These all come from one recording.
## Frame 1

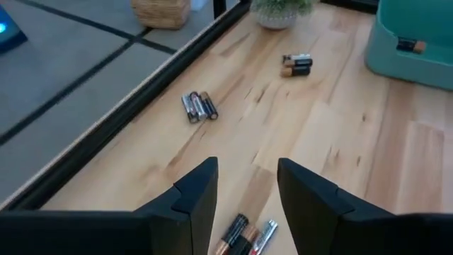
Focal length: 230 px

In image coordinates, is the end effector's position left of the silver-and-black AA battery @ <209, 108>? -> No
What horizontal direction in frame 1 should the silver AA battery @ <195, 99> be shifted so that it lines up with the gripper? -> right
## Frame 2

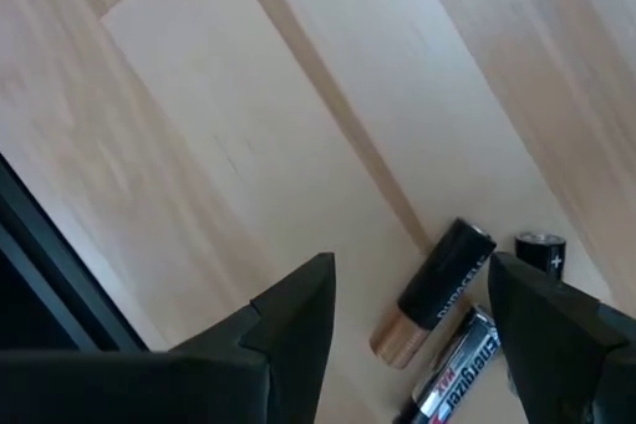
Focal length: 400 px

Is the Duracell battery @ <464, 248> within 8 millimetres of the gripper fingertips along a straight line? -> No
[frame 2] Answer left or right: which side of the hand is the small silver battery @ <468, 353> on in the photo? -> right
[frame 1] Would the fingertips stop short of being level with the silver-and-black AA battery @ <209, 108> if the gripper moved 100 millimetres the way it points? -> Yes
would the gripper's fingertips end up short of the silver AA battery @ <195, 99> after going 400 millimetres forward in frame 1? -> No
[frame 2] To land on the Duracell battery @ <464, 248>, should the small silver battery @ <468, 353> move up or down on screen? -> up
